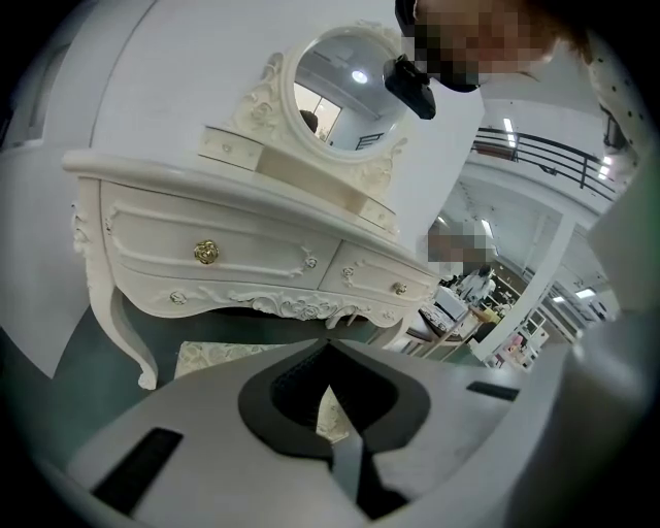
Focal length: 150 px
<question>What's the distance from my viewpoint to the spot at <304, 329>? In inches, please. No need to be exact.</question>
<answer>~38 inches</answer>
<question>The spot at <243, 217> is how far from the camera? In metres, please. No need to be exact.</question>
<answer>~0.18 metres</answer>
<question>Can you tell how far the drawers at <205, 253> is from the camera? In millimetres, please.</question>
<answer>~167 millimetres</answer>
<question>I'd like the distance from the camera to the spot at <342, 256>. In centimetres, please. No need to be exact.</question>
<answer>~29 centimetres</answer>
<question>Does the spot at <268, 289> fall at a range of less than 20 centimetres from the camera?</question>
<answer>No</answer>
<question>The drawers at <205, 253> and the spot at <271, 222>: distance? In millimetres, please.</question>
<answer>~95 millimetres</answer>
